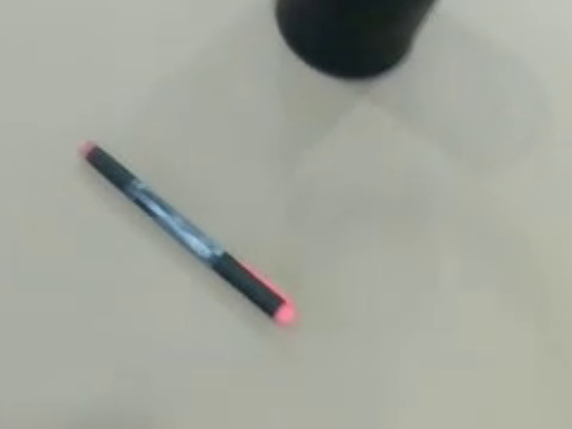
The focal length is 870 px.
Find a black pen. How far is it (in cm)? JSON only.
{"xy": [101, 160], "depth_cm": 44.3}
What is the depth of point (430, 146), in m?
0.461
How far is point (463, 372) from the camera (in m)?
0.434
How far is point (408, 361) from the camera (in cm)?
43.4
